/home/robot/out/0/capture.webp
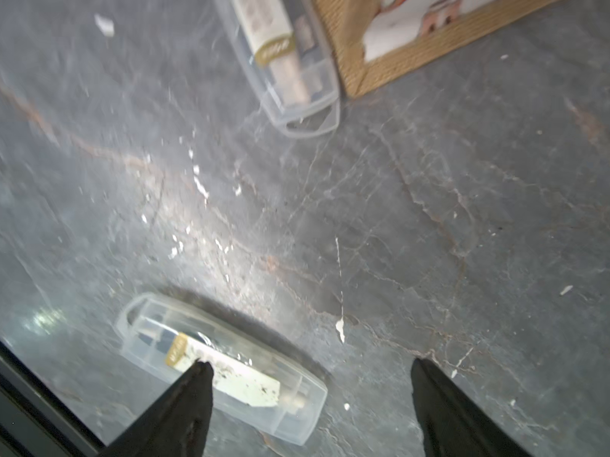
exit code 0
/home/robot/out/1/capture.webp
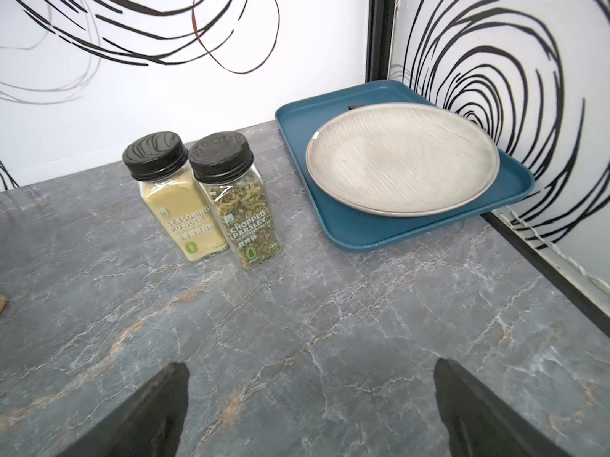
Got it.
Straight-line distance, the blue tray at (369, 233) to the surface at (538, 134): 18.4 centimeters.
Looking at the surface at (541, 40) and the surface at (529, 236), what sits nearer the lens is the surface at (541, 40).
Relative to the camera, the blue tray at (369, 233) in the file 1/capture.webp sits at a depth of 24.0 centimeters.
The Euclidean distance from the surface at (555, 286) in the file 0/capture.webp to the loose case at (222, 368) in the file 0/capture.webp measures 21.9 centimeters.
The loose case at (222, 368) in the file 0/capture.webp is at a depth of 15.9 centimeters.
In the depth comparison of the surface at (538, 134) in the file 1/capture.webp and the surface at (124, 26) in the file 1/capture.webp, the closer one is the surface at (538, 134) in the file 1/capture.webp.
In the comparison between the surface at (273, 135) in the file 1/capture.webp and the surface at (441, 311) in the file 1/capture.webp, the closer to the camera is the surface at (441, 311) in the file 1/capture.webp.
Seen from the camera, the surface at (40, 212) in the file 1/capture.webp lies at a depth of 34.4 centimeters.
